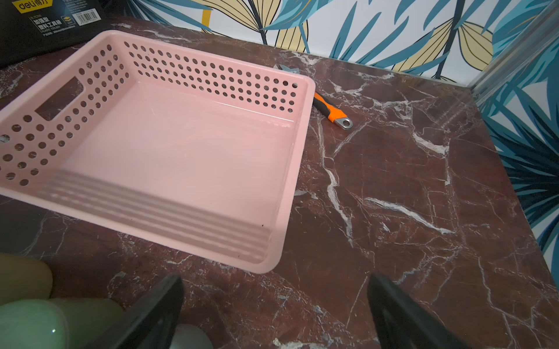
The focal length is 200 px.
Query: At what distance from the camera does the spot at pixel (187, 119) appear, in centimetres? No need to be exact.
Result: 34 centimetres
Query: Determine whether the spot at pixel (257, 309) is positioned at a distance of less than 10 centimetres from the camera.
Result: No
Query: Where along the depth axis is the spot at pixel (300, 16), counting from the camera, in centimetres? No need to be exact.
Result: 45 centimetres
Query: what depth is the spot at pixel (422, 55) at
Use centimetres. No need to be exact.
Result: 46 centimetres
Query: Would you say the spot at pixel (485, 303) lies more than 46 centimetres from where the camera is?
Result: No
